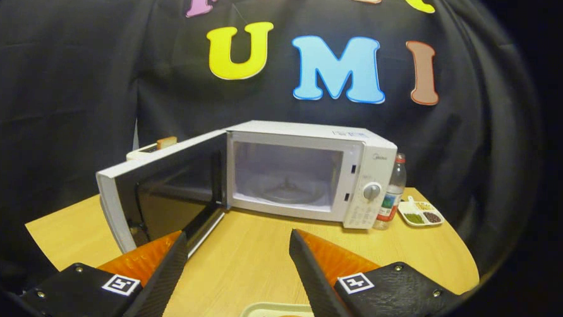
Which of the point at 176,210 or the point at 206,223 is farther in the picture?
the point at 206,223

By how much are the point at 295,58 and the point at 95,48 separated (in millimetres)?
924

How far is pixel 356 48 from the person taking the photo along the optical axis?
0.636 m

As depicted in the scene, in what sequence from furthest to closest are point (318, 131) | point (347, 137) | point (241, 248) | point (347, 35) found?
point (347, 35)
point (318, 131)
point (347, 137)
point (241, 248)

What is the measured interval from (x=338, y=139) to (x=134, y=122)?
1.039 metres

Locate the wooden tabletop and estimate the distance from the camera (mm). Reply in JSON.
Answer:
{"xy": [247, 259], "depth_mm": 352}

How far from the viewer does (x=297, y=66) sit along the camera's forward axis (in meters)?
0.727

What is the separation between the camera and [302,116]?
30.37 inches

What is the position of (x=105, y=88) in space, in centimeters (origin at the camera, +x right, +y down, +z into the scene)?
(-81.1, -38.4, 65.8)

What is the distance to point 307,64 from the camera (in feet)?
2.310

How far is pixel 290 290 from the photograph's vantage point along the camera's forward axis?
283 mm

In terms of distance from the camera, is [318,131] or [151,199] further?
[318,131]

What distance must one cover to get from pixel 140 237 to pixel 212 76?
0.822 m

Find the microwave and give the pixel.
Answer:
(310,173)

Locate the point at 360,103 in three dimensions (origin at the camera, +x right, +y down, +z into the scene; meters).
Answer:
(0.295, -0.222, 0.693)

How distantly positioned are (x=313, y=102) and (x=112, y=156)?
3.245 ft

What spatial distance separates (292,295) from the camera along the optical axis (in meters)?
0.269

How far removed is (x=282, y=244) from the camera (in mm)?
406

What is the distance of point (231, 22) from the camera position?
735mm
